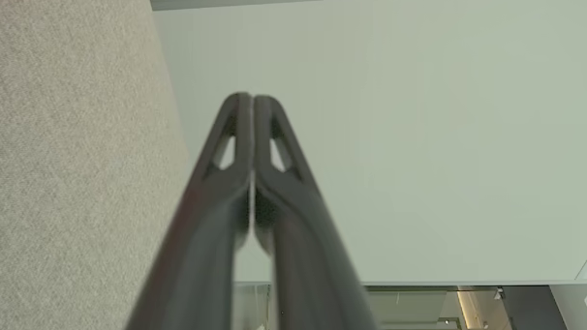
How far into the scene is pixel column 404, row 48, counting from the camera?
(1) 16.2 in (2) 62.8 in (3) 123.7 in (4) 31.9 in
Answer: 4
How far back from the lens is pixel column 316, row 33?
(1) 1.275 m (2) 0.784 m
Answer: 2
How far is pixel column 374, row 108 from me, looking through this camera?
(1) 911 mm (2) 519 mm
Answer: 1
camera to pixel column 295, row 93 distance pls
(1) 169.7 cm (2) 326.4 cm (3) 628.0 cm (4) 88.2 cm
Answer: 4
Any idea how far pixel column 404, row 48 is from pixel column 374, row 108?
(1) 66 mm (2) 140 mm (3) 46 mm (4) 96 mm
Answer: 2
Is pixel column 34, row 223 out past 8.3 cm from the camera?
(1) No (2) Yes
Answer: 2
